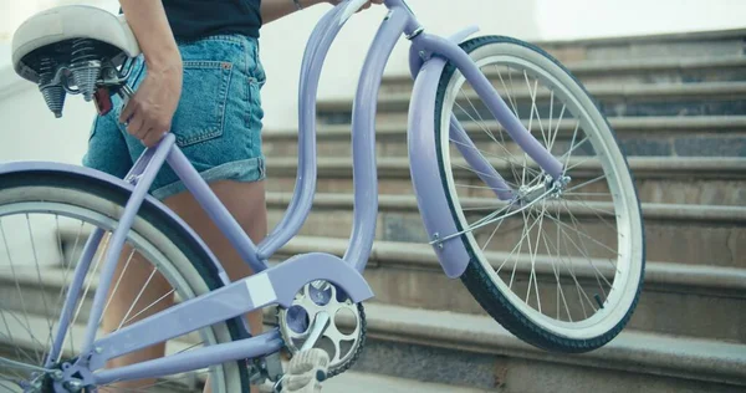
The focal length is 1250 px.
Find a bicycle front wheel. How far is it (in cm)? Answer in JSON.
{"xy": [550, 230], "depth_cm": 298.5}
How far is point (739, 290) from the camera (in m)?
2.623
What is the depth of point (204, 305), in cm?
194.8
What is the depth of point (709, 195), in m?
3.043
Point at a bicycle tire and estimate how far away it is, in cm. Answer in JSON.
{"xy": [481, 268], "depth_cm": 221.6}
